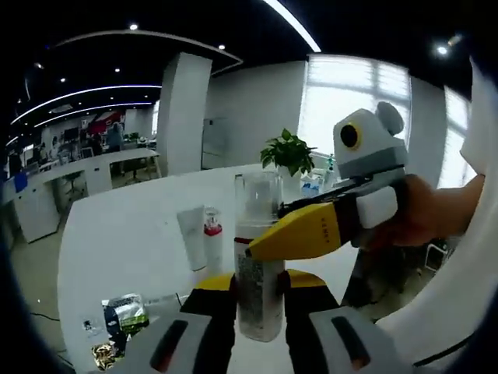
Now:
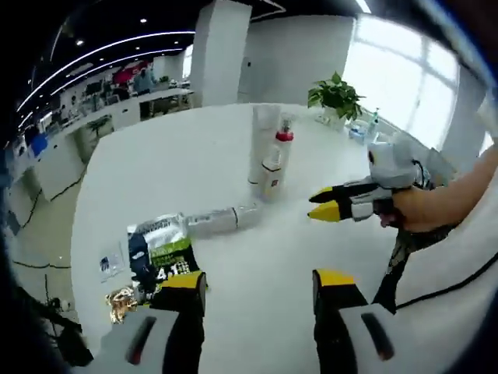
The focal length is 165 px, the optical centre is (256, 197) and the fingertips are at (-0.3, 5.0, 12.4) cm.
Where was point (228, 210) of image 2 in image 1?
[172, 296]
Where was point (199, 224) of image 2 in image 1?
[151, 305]
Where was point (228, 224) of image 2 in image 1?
[172, 306]
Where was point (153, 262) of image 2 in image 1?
[123, 329]
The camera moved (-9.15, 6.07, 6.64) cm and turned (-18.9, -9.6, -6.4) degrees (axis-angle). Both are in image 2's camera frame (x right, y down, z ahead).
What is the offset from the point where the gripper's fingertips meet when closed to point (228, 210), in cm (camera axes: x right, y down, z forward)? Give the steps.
Match in image 1: (172, 296)
Lens distortion: too large to triangulate
Depth ≈ 26.9 cm
Right of the camera = (x − centre x) × depth ÷ focal length = (228 − 256) × 26.9 ÷ 165 = -4.6 cm
Down from the camera = (y − centre y) × depth ÷ focal length = (210 − 197) × 26.9 ÷ 165 = 2.1 cm
From the fingertips = (right, down, depth) − fingertips = (-4.6, 2.1, 26.9) − (-0.3, 5.0, 12.4) = (-4.3, -2.9, 14.5) cm
Between the fingers? no
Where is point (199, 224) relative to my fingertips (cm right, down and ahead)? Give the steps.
Match in image 1: (151, 305)
Lens distortion: too large to triangulate
Depth ≈ 24.7 cm
Right of the camera ≈ -9.0 cm
Down from the camera ≈ 4.2 cm
From the fingertips = (right, down, depth) − fingertips = (-9.0, 4.2, 24.7) − (-0.3, 5.0, 12.4) = (-8.7, -0.8, 12.3) cm
Between the fingers? no
